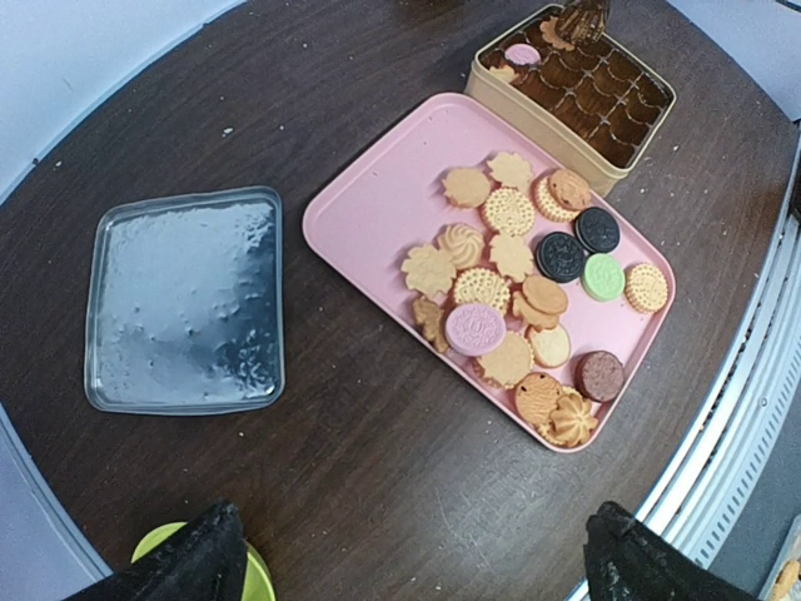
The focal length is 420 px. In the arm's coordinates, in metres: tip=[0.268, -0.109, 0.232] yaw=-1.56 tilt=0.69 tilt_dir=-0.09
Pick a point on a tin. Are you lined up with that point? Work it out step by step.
Tin: at (551, 119)
Where the gripper would land if it went straight down: (391, 459)
Gap right in the picture: about 0.135 m
Gap up in the picture: about 0.282 m
Picture right, in the arm's axes = (cos(yaw), sin(yaw)) = (cos(-1.56), sin(-1.56)) = (0.011, -1.000)
Picture up, in the arm's axes = (-sin(yaw), cos(yaw)) = (1.000, 0.011)
Move = gap right * picture right + gap up * picture up = 0.135 * (0.011, -1.000) + 0.282 * (1.000, 0.011) = (0.283, -0.132) m
Goal = tip + move = (0.268, -0.109) + (0.283, -0.132) = (0.551, -0.241) m
Distance to move = sqrt(0.283^2 + (-0.132)^2) = 0.312 m
Lined up (within 0.02 m)? 0.312 >= 0.02, so no
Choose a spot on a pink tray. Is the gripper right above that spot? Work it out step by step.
Pink tray: at (364, 213)
Where the gripper would land if it went straight down: (391, 459)
Gap right in the picture: about -0.026 m
Gap up in the picture: about 0.199 m
Picture right, in the arm's axes = (cos(yaw), sin(yaw)) = (cos(-1.56), sin(-1.56)) = (0.011, -1.000)
Picture up, in the arm's axes = (-sin(yaw), cos(yaw)) = (1.000, 0.011)
Move = gap right * picture right + gap up * picture up = -0.026 * (0.011, -1.000) + 0.199 * (1.000, 0.011) = (0.199, 0.028) m
Goal = tip + move = (0.268, -0.109) + (0.199, 0.028) = (0.467, -0.081) m
Distance to move = sqrt(0.199^2 + 0.028^2) = 0.201 m
Lined up (within 0.02 m)? 0.201 >= 0.02, so no
